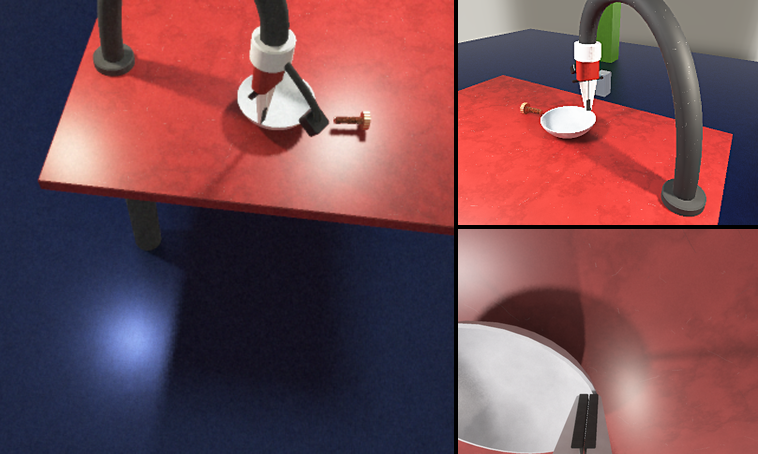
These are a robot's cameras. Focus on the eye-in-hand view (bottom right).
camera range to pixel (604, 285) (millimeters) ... 129
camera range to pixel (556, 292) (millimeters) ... 131
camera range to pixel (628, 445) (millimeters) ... 265
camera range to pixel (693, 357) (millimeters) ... 167
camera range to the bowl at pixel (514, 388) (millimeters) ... 186
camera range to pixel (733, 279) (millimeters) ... 126
